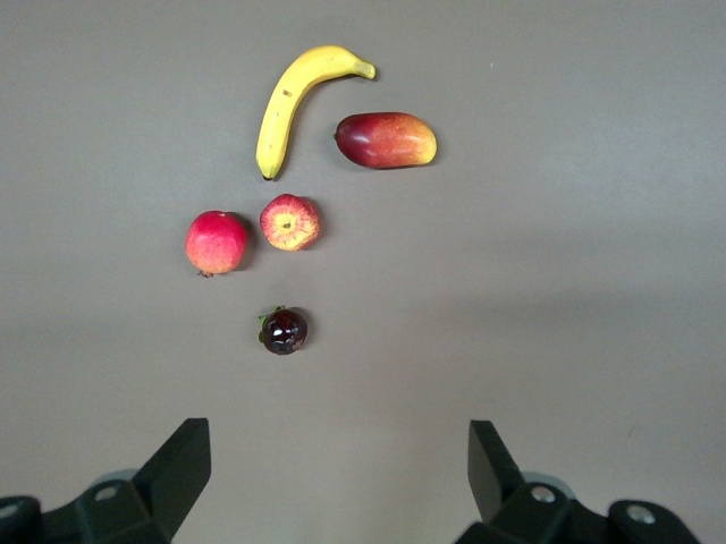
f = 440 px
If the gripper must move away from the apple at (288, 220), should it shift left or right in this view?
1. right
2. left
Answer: 1
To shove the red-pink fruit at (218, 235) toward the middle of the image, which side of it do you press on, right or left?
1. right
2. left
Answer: 2
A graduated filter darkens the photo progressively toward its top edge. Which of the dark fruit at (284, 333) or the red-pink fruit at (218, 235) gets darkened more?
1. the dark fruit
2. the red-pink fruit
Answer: 2
